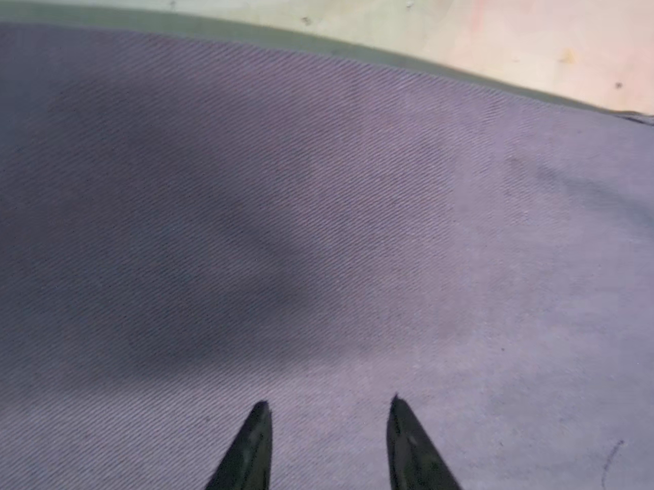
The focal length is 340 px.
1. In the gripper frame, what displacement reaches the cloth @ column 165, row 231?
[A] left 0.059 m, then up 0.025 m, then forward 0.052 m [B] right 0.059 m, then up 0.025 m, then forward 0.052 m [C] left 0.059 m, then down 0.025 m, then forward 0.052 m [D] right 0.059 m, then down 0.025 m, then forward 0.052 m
A
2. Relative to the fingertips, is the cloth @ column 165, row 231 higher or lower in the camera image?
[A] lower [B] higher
B
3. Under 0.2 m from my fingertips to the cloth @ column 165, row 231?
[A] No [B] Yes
B
